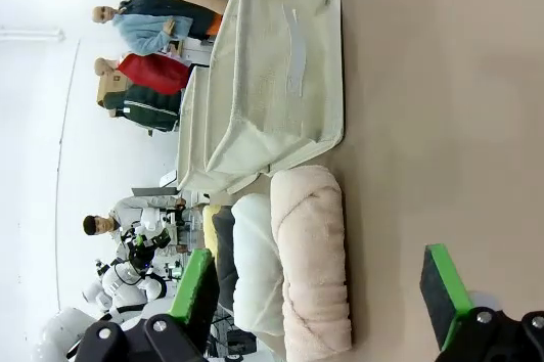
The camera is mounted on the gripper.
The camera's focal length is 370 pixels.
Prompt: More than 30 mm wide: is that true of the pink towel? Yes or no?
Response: Yes.

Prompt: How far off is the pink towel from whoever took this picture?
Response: Somewhere near 378 mm.

